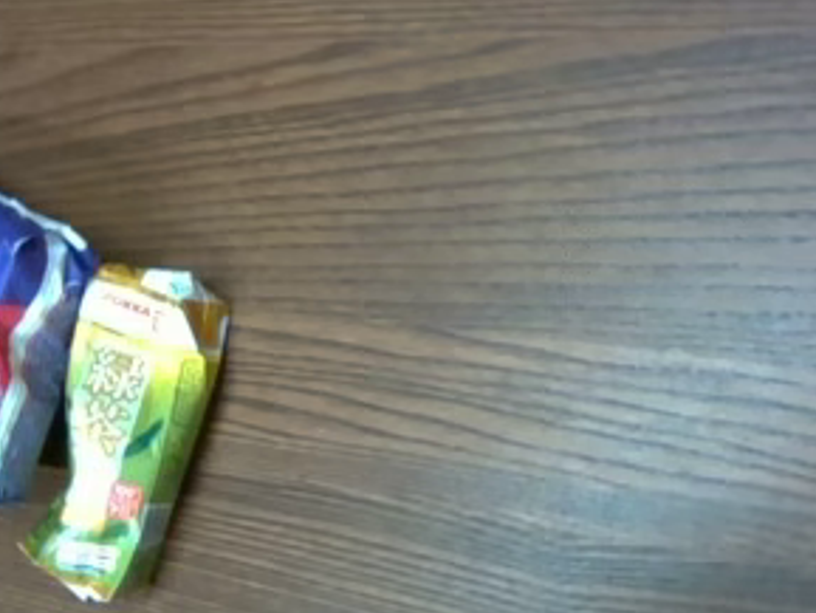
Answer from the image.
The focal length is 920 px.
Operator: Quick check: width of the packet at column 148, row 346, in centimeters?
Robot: Somewhere near 5.2 cm.
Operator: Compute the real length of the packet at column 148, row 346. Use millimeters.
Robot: 138 mm, roughly.
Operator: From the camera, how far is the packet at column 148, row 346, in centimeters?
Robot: That's 37.7 cm.
